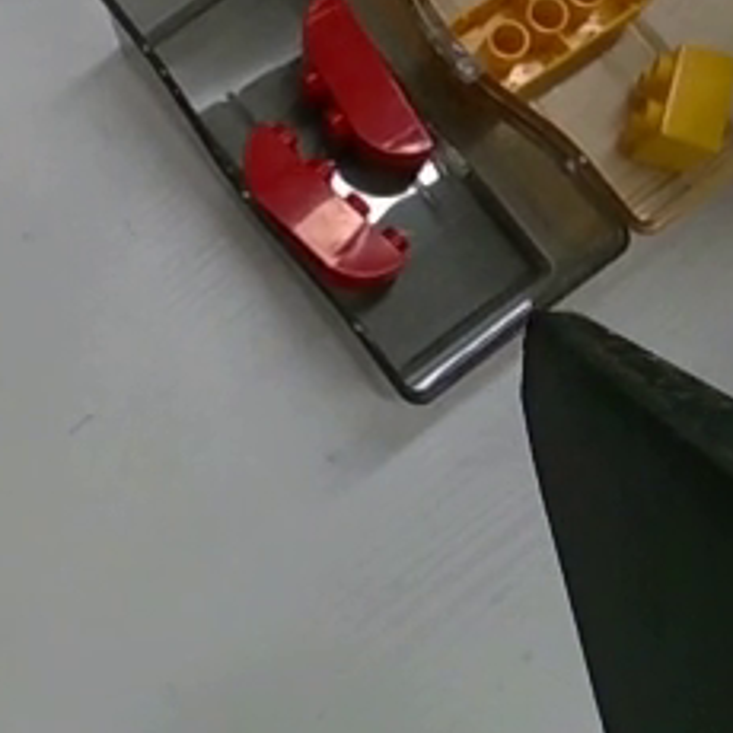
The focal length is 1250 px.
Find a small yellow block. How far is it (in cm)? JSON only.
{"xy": [680, 103], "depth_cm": 38.7}
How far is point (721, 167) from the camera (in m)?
0.382
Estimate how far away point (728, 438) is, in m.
0.100
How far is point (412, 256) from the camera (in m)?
0.415
